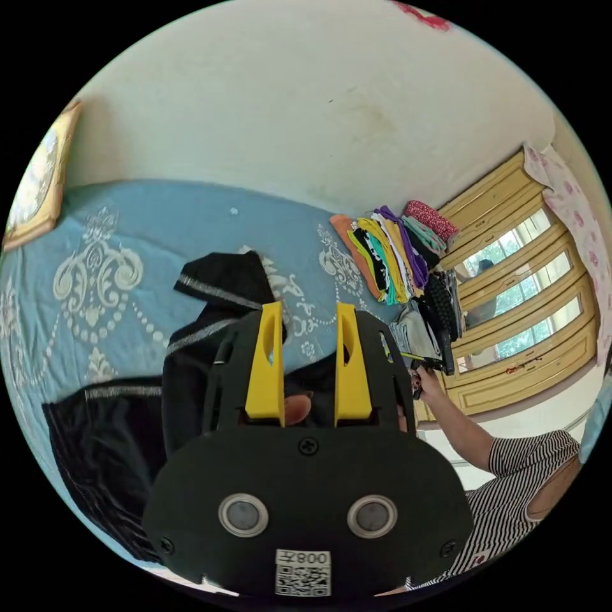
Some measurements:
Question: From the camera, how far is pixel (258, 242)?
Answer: about 48.3 cm

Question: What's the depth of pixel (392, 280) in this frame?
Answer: about 66.6 cm

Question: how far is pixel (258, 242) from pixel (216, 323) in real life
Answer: about 28.6 cm

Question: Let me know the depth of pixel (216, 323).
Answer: about 30.0 cm

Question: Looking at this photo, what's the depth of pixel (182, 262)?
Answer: about 33.1 cm

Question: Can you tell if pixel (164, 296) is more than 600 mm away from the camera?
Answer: nope

